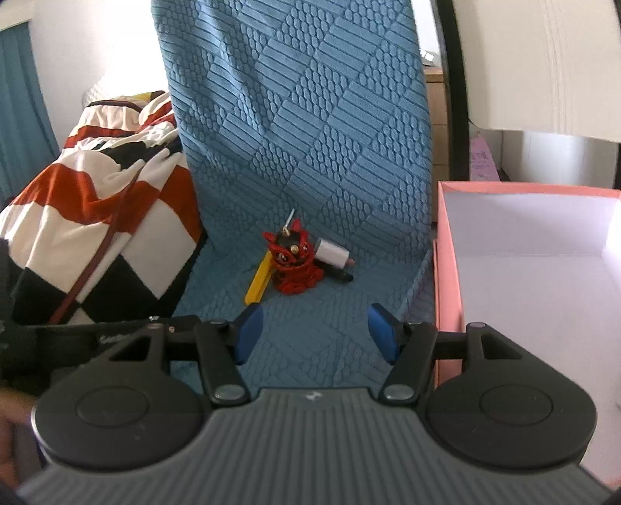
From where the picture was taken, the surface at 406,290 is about 13.6 inches away.
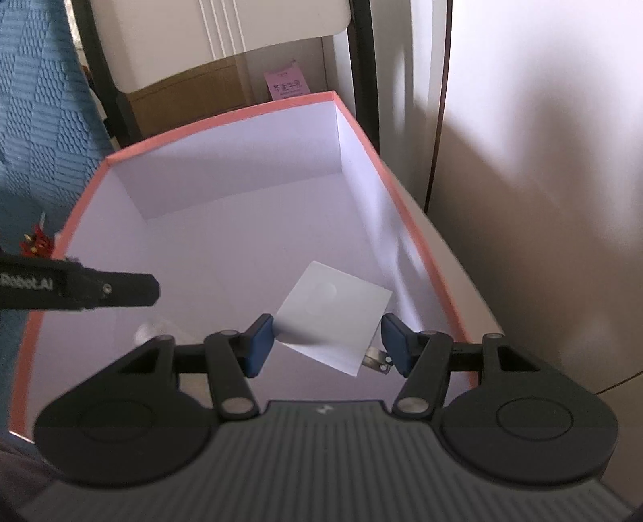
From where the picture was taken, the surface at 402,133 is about 16.5 inches away.
